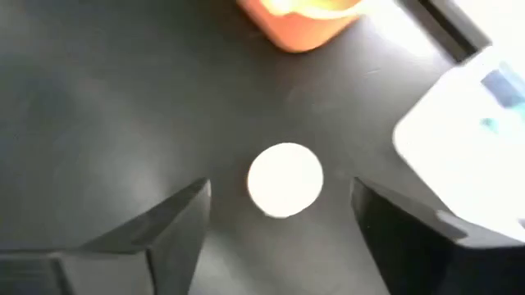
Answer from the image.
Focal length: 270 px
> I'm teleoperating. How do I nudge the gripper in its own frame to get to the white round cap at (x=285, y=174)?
0.005 m right; 0.022 m down; 0.056 m forward
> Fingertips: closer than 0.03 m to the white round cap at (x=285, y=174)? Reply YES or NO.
NO
